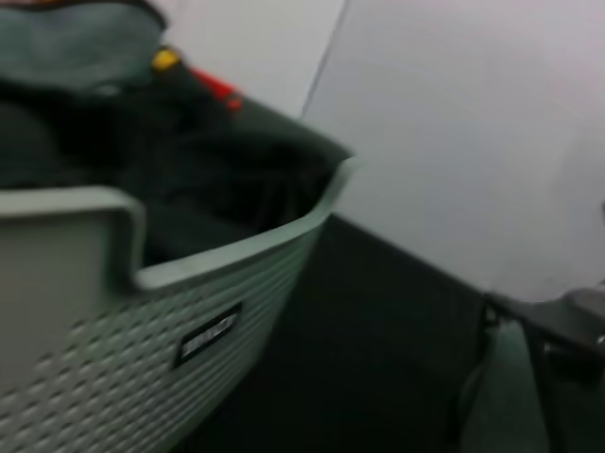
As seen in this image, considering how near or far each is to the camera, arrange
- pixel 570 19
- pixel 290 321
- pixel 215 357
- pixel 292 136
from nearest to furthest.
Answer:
pixel 215 357, pixel 292 136, pixel 290 321, pixel 570 19

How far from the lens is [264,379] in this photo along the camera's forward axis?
440 millimetres

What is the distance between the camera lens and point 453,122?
2.845 feet

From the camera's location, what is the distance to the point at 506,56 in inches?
32.67

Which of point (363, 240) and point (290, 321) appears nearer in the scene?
point (290, 321)

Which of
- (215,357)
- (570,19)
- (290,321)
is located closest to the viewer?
(215,357)

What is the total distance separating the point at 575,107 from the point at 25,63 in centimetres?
74.0

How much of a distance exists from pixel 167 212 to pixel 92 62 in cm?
15.5

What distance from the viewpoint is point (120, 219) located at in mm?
170

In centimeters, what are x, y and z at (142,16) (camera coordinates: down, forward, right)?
(-14.6, 39.8, -10.6)

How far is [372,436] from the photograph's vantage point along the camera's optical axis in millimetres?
439

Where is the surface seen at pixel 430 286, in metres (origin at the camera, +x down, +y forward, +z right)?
(0.082, 0.818, 0.190)

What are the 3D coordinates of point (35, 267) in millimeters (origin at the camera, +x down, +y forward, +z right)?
(10, 158, -71)

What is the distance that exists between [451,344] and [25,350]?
1.828 ft

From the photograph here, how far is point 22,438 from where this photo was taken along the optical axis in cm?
19.2

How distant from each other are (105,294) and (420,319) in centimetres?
54.8

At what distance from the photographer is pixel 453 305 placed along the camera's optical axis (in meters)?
0.786

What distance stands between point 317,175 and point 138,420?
185 mm

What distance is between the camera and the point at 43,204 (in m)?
0.143

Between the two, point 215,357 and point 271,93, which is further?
point 271,93

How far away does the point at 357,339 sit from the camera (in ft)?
1.879

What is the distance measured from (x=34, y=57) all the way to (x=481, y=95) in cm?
66.6
